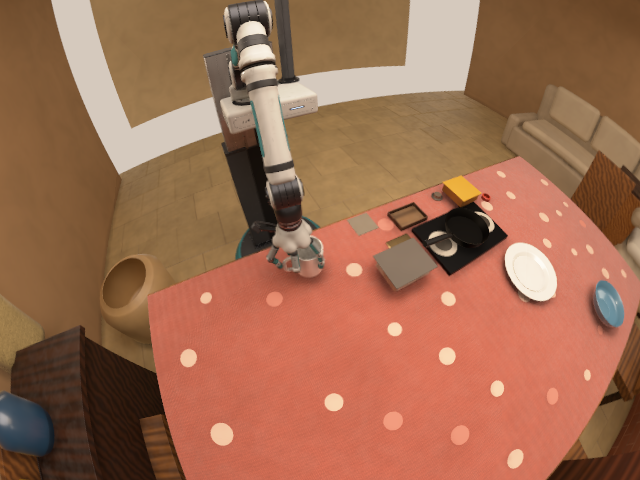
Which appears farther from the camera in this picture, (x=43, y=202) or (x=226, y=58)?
(x=43, y=202)

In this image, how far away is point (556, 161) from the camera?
213.6cm

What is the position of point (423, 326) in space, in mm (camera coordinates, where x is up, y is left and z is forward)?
(-248, -297, 688)

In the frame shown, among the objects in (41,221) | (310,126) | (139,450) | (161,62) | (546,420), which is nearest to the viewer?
(546,420)

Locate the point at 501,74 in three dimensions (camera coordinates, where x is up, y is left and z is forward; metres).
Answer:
(2.860, -3.137, 3.154)

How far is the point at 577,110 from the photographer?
1929 mm

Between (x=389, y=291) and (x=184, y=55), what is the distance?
5.064 metres

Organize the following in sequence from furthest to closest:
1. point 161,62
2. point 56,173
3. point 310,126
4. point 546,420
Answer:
point 161,62 → point 310,126 → point 56,173 → point 546,420

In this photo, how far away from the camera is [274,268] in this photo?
83.8cm

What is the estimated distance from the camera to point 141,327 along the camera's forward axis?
1201 millimetres

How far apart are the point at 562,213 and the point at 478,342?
0.965 metres

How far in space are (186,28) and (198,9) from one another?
0.400 metres

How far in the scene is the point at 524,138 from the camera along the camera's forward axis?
2453mm

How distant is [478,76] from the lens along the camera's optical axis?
361.3cm

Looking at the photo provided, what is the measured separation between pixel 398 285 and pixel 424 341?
17.9cm

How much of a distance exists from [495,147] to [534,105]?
150.5 centimetres

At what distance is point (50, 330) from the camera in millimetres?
889

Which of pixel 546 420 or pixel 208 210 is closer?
pixel 546 420

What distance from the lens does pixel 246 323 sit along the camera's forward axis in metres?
0.718

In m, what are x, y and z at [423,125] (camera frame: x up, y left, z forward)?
(1.521, -1.375, 3.091)

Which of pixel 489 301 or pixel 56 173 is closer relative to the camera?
pixel 489 301

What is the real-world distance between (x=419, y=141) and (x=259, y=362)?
294.3 centimetres

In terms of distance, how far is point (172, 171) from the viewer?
2.645 meters
